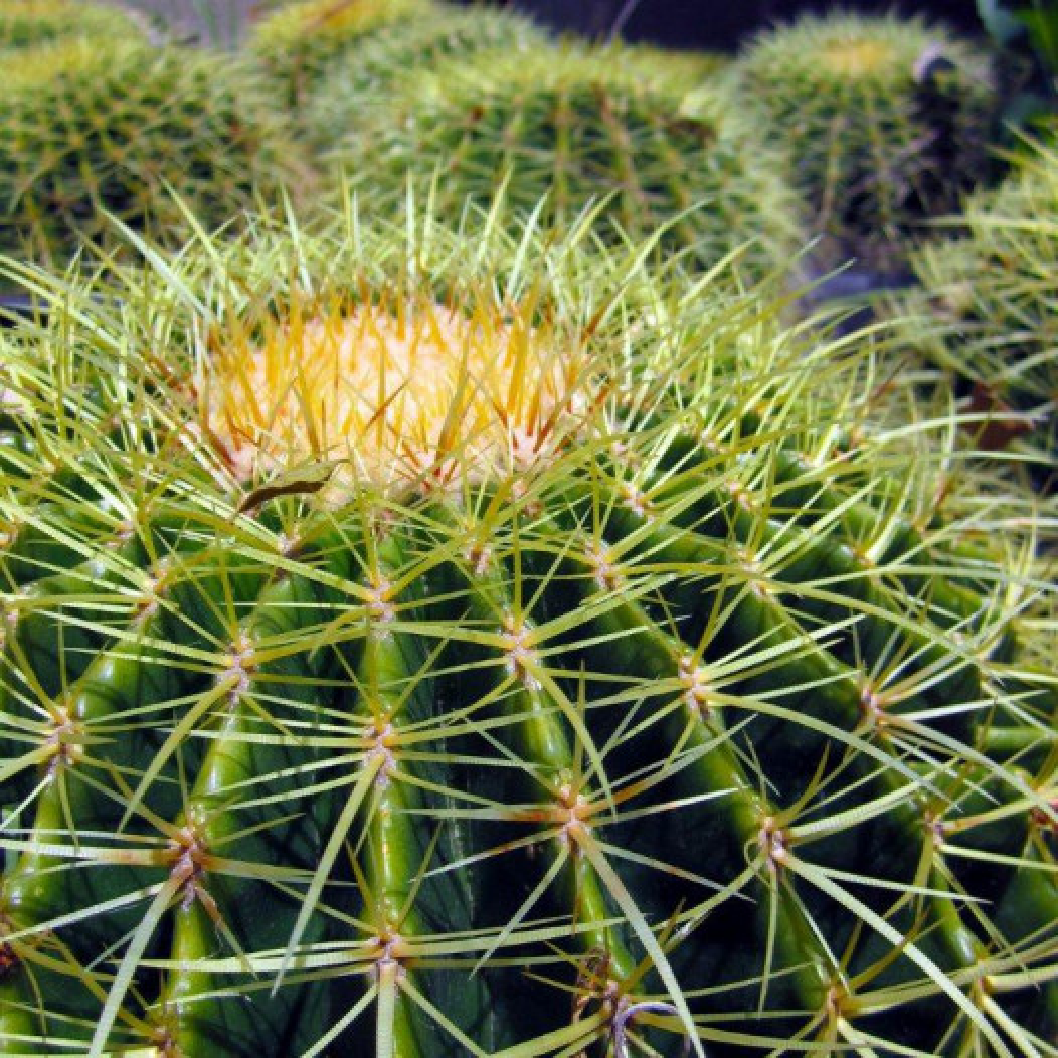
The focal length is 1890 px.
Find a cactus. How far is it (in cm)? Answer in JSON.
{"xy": [582, 147], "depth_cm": 143.4}
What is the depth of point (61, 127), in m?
1.470
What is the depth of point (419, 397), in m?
0.874
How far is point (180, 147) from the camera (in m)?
1.510
